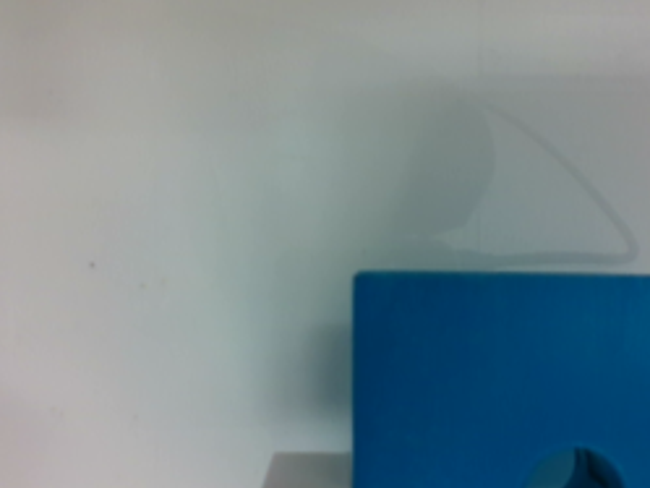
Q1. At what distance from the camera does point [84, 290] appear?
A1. 6.7 inches

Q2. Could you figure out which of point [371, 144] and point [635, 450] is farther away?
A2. point [371, 144]

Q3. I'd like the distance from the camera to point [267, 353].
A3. 6.8 inches

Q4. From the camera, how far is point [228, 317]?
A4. 6.8 inches

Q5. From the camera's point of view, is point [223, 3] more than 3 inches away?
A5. yes

